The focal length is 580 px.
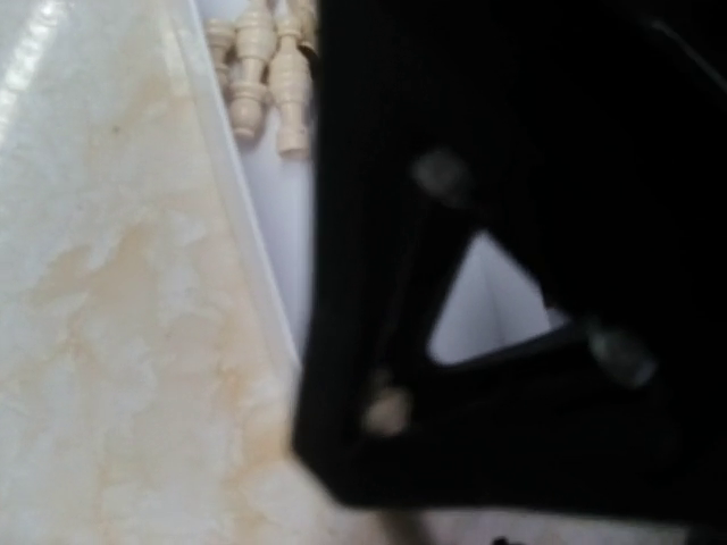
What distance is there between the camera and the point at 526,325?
24.0cm

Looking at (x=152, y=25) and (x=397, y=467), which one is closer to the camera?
(x=397, y=467)

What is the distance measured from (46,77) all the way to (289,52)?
0.303 feet

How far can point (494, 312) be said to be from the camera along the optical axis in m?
0.250

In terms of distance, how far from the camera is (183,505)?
0.657 ft

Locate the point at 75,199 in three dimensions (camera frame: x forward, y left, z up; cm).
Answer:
(19.5, 10.2, 2.6)

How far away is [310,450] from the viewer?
89 millimetres

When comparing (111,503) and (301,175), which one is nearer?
(111,503)

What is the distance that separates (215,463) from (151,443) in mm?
25

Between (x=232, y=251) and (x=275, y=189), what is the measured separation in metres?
0.029

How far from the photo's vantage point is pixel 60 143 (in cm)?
19.4

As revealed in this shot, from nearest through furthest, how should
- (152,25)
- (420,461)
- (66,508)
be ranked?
(420,461), (66,508), (152,25)

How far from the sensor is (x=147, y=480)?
0.196 metres

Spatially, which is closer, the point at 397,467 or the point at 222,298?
the point at 397,467

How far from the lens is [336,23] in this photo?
4.2 centimetres

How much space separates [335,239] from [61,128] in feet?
0.582

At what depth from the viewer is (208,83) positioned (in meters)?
0.187

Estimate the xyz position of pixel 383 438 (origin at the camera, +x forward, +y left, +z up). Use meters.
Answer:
(0.079, -0.004, -0.023)

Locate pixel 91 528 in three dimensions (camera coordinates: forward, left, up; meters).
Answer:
(0.188, 0.096, -0.092)

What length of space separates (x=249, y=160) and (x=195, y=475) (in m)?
0.119

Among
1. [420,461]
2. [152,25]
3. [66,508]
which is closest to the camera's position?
[420,461]

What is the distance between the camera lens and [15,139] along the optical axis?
18.8 cm

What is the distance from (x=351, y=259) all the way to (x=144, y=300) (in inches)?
6.24
